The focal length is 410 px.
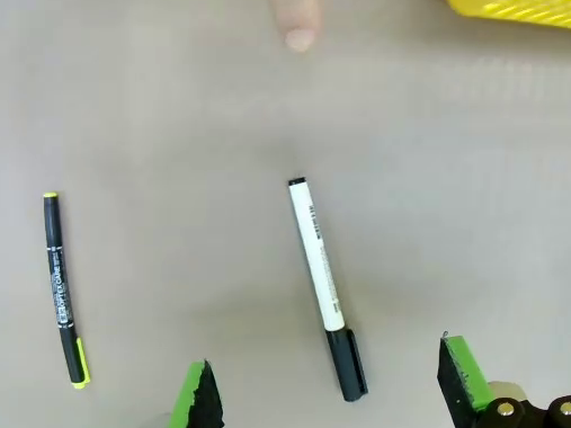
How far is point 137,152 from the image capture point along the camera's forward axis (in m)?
0.229

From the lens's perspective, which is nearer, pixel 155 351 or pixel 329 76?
pixel 329 76

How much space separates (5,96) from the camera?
226 mm

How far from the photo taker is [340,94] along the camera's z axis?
0.222 m

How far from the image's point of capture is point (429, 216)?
0.749ft

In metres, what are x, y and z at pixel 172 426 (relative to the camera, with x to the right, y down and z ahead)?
(-0.030, 0.056, 0.095)

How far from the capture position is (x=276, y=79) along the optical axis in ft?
0.728

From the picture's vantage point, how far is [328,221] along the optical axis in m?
0.230

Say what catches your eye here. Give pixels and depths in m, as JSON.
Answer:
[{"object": "marker", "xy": [326, 287], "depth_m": 0.229}, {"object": "pen", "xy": [65, 290], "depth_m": 0.237}]

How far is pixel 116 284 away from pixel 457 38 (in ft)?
0.847

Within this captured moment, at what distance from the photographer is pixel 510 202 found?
0.226 meters

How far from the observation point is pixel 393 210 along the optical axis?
228 mm

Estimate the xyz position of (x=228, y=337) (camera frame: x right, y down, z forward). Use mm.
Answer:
(-35, 75, 240)

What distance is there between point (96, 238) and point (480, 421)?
22.8 cm

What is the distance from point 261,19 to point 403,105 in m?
0.095

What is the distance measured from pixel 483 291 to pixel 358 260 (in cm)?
8.5

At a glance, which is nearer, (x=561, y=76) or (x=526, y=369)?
(x=561, y=76)
